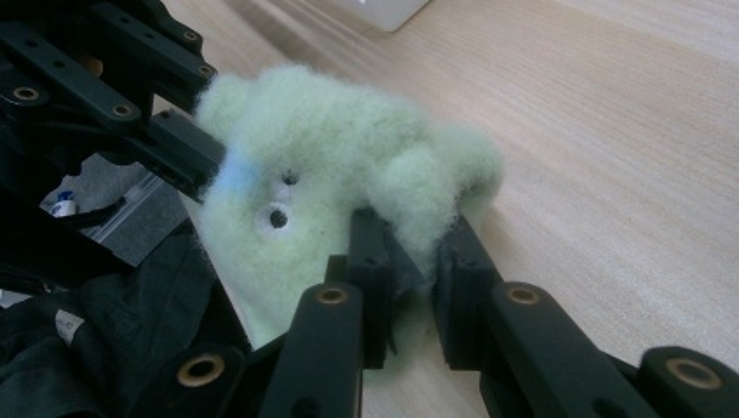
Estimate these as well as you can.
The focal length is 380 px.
Q1. Verify: the surface at x=307, y=232 has smaller depth from the camera than the surface at x=630, y=80.
A1. yes

Q2. How long would a straight line from the surface at x=366, y=244 to the surface at x=471, y=307 be? [inches]
A2. 1.0 inches

Q3. distance camera the surface at x=366, y=244
[inches]
A3. 3.1 inches

Q4. For this photo, is the surface at x=213, y=114 or the surface at x=471, y=307 closer to the camera?
A4. the surface at x=471, y=307

Q5. How far off is the surface at x=685, y=326 from whoever took this picture? [inches]
A5. 3.9 inches

Q6. What's the camera's distance to the surface at x=616, y=256? [inches]
A6. 4.4 inches

Q7. In the actual world, the surface at x=685, y=326 is how far from the surface at x=307, y=232? [inches]
A7. 4.0 inches

Q8. Kindly provide the distance between the surface at x=213, y=114 and the surface at x=630, y=80. [inches]
A8. 5.7 inches

